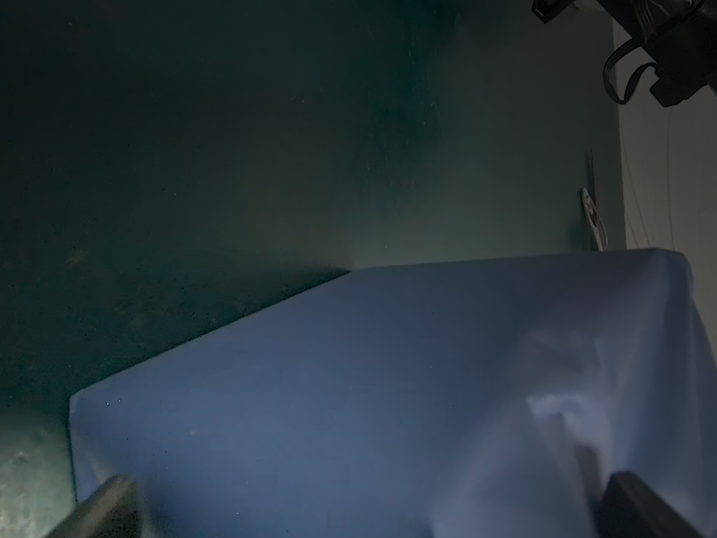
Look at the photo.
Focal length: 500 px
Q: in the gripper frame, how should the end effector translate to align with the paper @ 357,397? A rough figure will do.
1 mm left and 10 mm up to line up with the paper @ 357,397.
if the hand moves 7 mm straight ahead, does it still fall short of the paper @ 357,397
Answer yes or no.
yes
